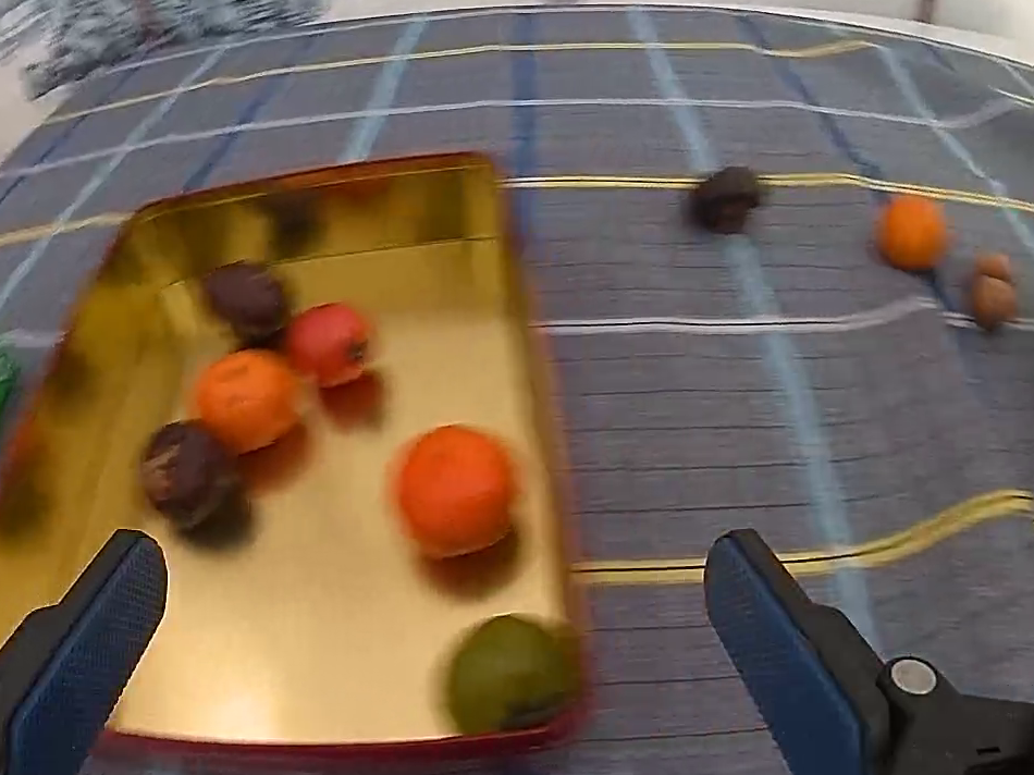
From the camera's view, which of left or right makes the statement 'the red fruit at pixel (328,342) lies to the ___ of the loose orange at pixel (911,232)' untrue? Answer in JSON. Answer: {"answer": "right"}
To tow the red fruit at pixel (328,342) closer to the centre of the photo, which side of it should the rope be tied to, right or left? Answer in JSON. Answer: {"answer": "right"}
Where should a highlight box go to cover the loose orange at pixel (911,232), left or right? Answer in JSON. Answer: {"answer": "right"}
